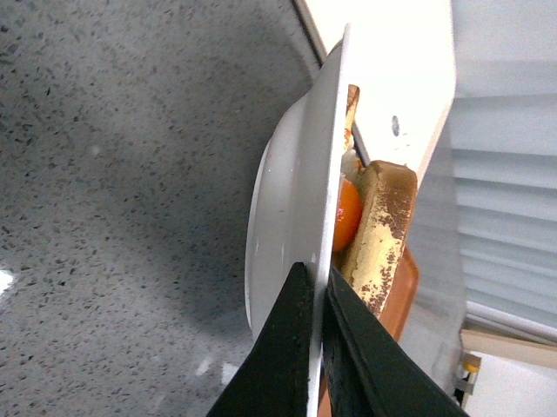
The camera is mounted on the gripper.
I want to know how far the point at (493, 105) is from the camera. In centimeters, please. 55.3 cm
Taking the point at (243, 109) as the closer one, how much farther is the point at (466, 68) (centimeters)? 29.9 cm
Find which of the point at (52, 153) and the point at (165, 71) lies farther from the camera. the point at (165, 71)
